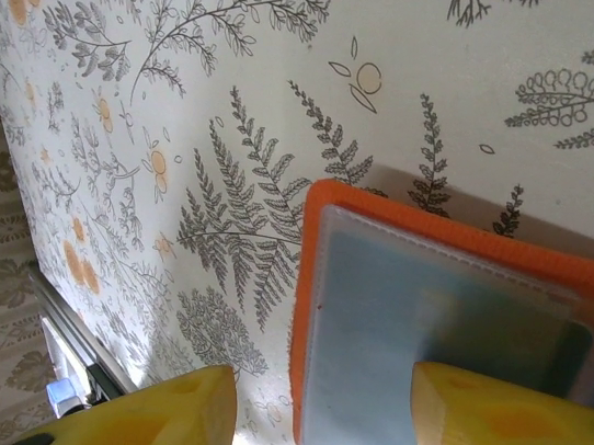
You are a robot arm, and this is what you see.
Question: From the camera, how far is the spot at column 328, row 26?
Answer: Depth: 10.7 cm.

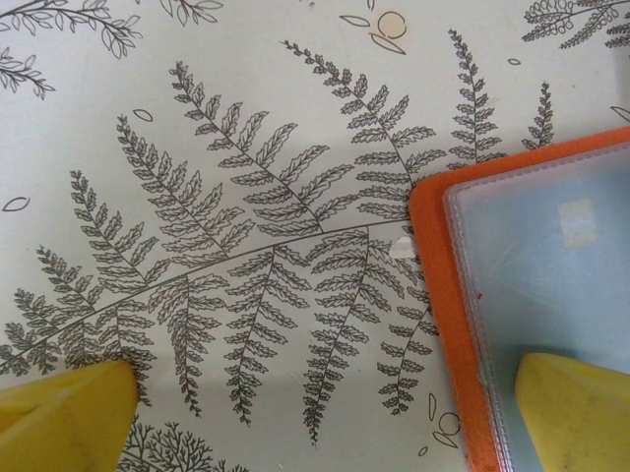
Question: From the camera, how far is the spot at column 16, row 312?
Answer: Depth: 9.6 cm.

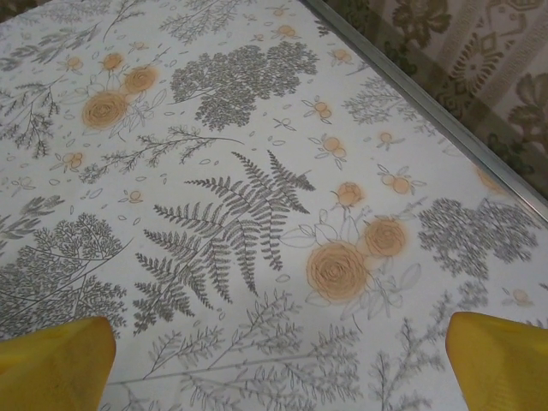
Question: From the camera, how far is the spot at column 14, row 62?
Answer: Depth: 31.8 cm.

